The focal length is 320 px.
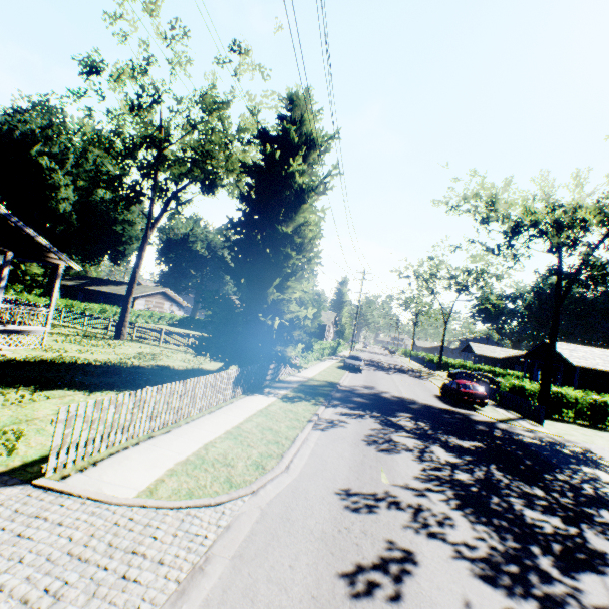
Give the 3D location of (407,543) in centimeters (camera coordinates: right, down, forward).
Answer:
(183, 424, 562)

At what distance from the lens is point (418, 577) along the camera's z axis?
4821 mm

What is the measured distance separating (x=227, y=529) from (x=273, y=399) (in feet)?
29.3

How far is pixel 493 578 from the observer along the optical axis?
5107mm

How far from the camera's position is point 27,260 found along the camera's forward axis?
18006 mm

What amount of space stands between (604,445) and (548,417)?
721cm

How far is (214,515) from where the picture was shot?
17.7ft

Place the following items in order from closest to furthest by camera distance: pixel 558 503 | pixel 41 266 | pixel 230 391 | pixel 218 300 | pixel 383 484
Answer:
pixel 383 484 < pixel 558 503 < pixel 230 391 < pixel 218 300 < pixel 41 266

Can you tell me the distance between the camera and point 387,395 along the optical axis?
21.1 meters

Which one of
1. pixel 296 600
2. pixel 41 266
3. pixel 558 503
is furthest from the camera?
pixel 41 266

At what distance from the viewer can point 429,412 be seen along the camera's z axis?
1783cm

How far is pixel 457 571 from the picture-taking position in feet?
16.8

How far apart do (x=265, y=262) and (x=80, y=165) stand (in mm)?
37111

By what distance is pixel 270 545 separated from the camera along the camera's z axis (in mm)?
4927

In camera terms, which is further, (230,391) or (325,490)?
(230,391)

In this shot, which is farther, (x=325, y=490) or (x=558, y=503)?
(x=558, y=503)

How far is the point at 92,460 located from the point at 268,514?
3710 mm

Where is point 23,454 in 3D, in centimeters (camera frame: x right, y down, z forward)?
(-556, 298, 626)

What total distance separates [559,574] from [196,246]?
67.4 meters

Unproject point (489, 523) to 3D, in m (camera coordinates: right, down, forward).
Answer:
(3.98, 4.73, 6.86)

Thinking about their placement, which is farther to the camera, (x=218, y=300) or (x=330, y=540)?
(x=218, y=300)

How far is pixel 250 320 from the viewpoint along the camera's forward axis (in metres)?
16.8

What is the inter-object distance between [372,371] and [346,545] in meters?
31.2
